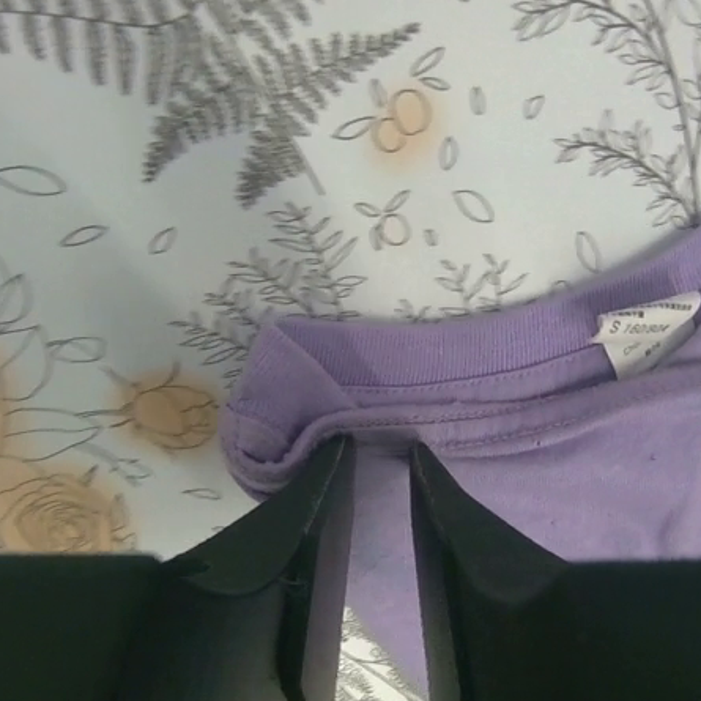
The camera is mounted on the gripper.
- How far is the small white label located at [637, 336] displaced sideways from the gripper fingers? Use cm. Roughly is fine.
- 7 centimetres to the right, more or less.
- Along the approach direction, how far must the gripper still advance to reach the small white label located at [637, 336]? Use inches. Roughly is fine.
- The small white label located at [637, 336]: 1 inch.
